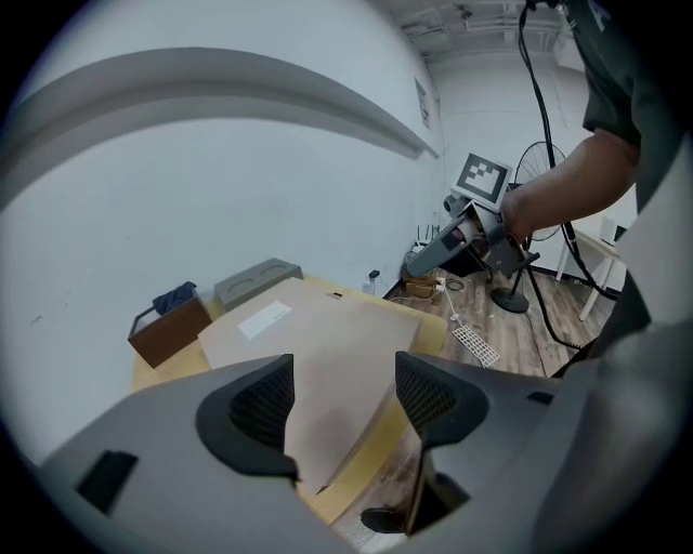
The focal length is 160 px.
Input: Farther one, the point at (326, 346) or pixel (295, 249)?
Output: pixel (295, 249)
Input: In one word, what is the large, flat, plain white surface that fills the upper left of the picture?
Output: Wall
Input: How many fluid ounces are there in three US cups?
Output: 24 fluid ounces
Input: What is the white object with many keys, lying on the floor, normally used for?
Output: It is normally used for typing text and commands into a computer.
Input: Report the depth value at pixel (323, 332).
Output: 9.6 inches
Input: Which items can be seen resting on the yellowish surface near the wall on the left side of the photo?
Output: A brown box holding dark cloth, a grey box-like object, and a large flat board.
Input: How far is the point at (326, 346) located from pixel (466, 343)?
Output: 49.5 inches
